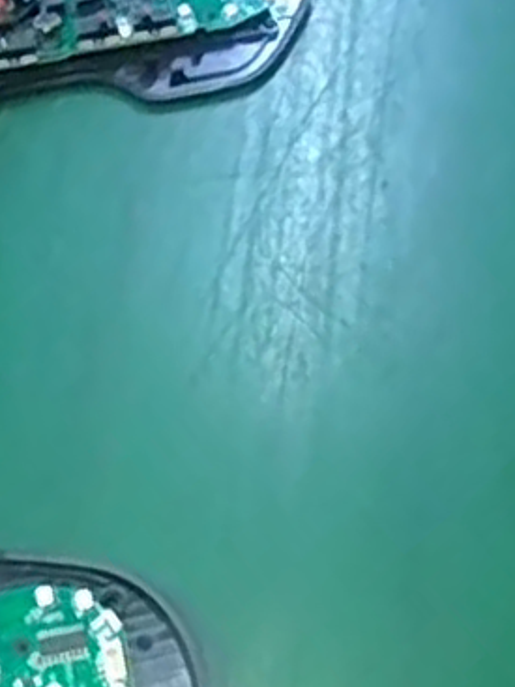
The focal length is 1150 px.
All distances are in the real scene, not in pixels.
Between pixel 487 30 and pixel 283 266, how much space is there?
10.7 cm

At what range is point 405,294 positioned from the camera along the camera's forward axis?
11.86 inches

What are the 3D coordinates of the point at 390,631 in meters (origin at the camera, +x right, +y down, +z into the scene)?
(0.029, 0.063, 0.263)

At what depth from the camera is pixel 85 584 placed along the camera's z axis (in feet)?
0.83

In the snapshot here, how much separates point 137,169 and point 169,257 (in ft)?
0.10

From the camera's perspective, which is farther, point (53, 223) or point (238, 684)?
point (53, 223)

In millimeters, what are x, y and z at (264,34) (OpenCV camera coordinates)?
(2, -93, 342)

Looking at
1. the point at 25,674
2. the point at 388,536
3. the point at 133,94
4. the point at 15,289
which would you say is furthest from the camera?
the point at 133,94

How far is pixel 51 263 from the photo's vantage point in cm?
30.6

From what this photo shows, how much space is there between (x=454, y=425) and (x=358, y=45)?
12.6cm

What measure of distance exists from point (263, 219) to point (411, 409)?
6.7 centimetres

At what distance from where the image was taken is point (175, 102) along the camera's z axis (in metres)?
0.33

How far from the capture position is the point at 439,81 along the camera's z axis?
1.113 feet

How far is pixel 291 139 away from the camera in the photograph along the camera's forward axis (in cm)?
32.8

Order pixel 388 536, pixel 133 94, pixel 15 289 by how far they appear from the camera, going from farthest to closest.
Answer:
1. pixel 133 94
2. pixel 15 289
3. pixel 388 536

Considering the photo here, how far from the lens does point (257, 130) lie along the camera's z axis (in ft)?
1.08

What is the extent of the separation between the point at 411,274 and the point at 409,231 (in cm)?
1.4

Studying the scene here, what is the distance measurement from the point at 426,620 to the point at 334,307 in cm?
8.1

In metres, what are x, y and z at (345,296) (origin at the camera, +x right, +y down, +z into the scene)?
(0.023, -0.012, 0.302)

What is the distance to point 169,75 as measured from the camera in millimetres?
334

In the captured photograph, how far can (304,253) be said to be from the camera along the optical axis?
309mm

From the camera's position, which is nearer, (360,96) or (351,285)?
(351,285)
